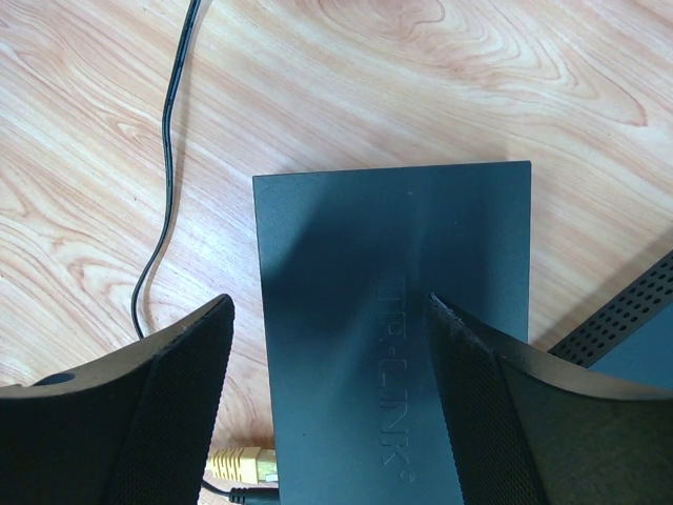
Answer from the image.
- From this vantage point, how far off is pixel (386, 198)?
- approx. 0.146 meters
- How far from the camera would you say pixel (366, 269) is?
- approx. 0.152 meters
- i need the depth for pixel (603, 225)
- approx. 0.163 meters
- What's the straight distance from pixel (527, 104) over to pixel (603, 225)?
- approx. 0.058 meters
